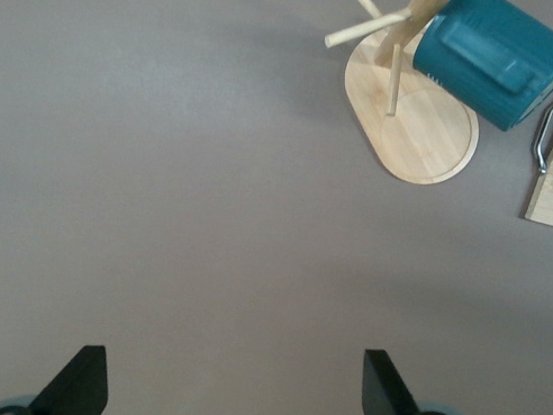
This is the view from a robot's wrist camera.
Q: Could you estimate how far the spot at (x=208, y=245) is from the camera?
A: ~0.652 m
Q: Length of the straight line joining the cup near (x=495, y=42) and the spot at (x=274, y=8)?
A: ~0.355 m
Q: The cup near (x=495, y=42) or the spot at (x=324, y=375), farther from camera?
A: The spot at (x=324, y=375)
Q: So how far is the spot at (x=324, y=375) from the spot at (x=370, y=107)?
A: ~0.402 m
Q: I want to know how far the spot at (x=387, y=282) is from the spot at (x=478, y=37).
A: ~0.392 m
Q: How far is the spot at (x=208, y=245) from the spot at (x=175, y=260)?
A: ~0.057 m
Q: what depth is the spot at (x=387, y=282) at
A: ~0.637 m
